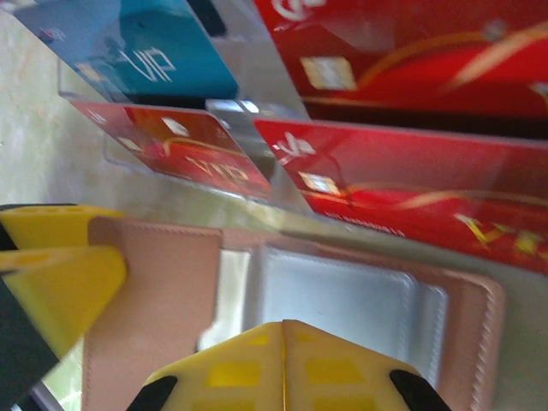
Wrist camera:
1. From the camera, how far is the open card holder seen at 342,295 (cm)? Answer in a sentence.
Relative to the camera, the open card holder seen at 342,295 sits at a depth of 12.2 cm.
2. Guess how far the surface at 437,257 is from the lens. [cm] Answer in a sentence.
From the viewpoint of this photo, the surface at 437,257 is 10.4 cm away.
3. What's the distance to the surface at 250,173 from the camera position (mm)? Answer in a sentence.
From the lens, the surface at 250,173 is about 118 mm away.
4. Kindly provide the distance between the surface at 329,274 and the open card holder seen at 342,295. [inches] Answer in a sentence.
The surface at 329,274 and the open card holder seen at 342,295 sit about 0.4 in from each other.
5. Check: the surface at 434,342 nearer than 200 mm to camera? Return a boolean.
true
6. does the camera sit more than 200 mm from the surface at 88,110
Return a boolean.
false
